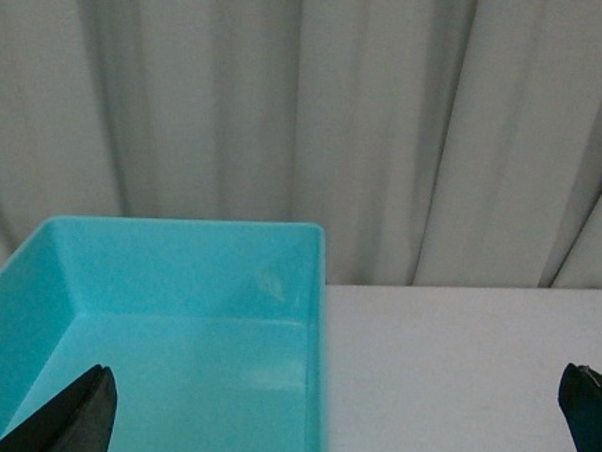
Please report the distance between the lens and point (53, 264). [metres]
0.474

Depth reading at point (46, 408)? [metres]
0.081

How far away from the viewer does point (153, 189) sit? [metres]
0.512

